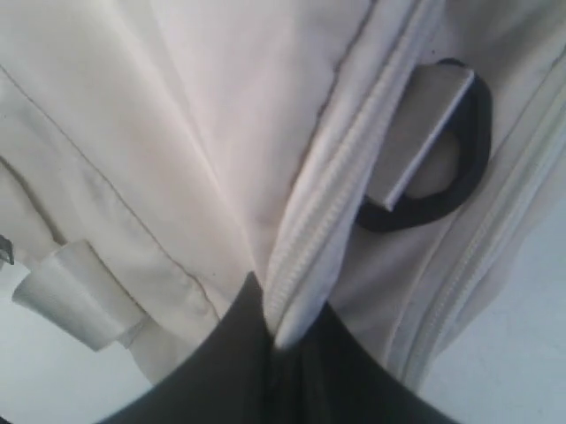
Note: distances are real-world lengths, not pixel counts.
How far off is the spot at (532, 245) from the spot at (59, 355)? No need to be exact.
33 centimeters.

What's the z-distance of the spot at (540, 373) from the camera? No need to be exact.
28 centimeters.

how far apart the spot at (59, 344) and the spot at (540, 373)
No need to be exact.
32 centimeters.

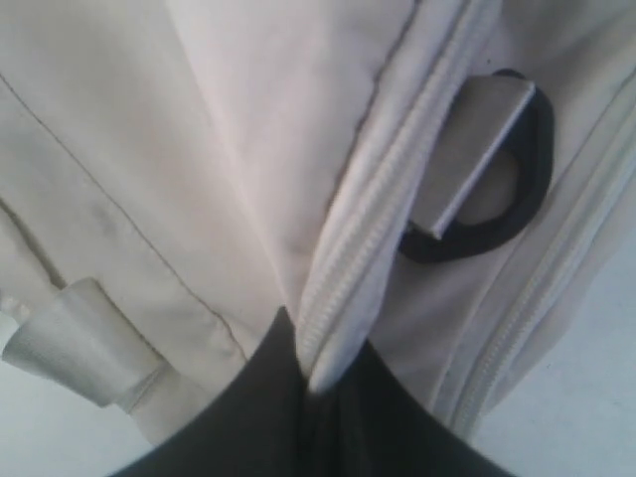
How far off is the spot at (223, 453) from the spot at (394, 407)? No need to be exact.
3 centimeters.

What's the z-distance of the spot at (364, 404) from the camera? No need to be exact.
8 centimeters.

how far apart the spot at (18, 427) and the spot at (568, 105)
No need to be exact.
36 centimeters.

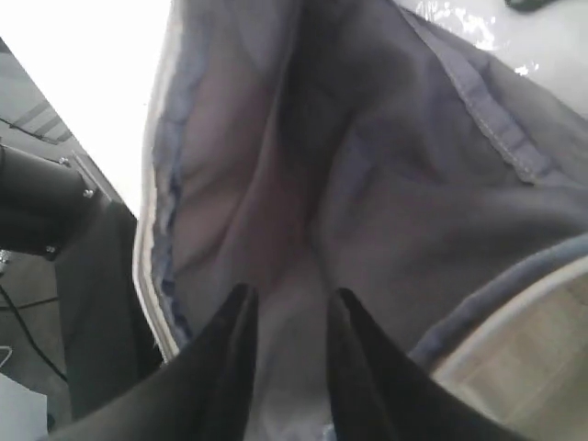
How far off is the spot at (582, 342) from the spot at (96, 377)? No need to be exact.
41 centimeters.

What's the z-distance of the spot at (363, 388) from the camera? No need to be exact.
7 centimeters.

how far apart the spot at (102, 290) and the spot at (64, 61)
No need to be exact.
35 centimeters.

